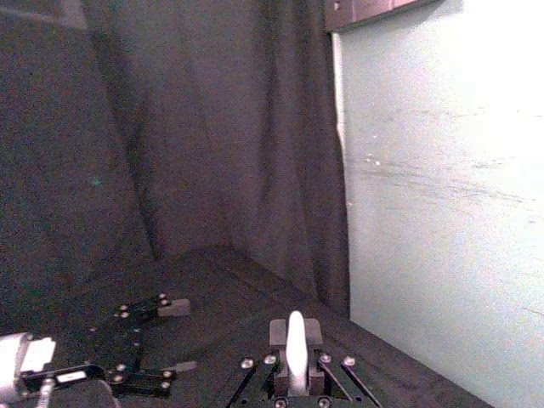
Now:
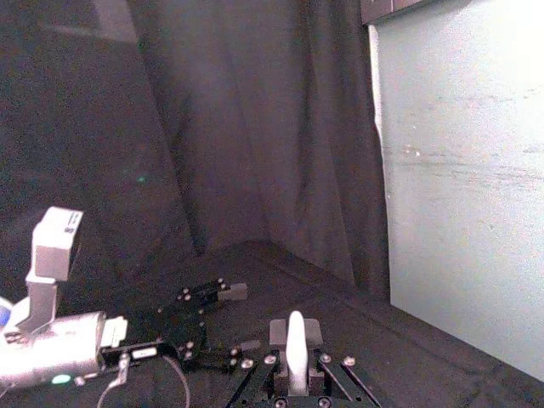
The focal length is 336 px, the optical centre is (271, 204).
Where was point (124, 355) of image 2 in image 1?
[48, 380]
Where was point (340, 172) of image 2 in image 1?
[302, 178]
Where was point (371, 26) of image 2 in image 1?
[335, 35]
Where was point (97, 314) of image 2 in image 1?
[20, 336]
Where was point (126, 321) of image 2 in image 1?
[54, 343]
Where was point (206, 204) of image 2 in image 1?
[164, 207]
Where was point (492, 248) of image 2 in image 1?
[444, 258]
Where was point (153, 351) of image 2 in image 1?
[81, 374]
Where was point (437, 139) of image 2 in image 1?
[396, 150]
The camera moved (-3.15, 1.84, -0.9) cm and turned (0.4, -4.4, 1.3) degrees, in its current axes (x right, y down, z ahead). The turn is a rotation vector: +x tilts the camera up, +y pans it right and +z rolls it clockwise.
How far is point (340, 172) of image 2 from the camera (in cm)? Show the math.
In image 1: (302, 178)
Lens distortion: small
With the camera's turn undone = (302, 178) rotated by (-0.4, 4.4, -1.3) degrees = (328, 179)
Parallax in x = 328 − 340 = -12 px
Pixels from centre = 328 − 271 = 57 px
Depth = (focal length × move right − pixels from centre × move ahead) / parallax = (336 × (-3.15) − 57 × (-0.9)) / (-12) = (-1058.4 − (-51.3)) / (-12) = -1007.1 / (-12) = 83.9 cm
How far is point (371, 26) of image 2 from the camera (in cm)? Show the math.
In image 1: (335, 35)
Lens distortion: small
With the camera's turn undone = (335, 35) rotated by (-0.4, 4.4, -1.3) degrees = (358, 33)
Parallax in x = 358 − 371 = -13 px
Pixels from centre = 358 − 271 = 87 px
Depth = (focal length × move right − pixels from centre × move ahead) / parallax = (336 × (-3.15) − 87 × (-0.9)) / (-13) = (-1058.4 − (-78.3)) / (-13) = -980.1 / (-13) = 75.4 cm
